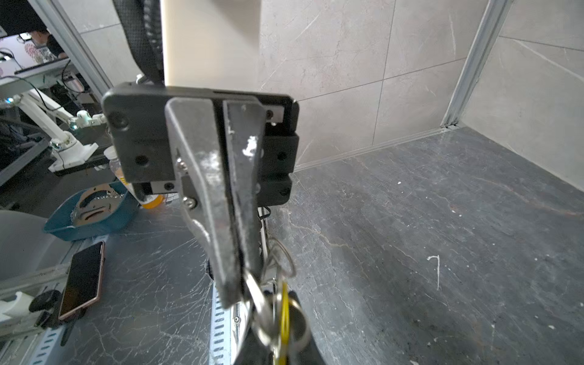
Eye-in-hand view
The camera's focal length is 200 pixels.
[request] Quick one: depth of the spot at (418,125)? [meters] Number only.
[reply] 0.751
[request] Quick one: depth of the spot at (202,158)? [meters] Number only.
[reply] 0.081
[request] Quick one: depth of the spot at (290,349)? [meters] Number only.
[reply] 0.062
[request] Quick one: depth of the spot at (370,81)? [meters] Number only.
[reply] 0.619
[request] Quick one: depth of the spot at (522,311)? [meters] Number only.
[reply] 0.333
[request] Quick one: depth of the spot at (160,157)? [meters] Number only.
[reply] 0.114
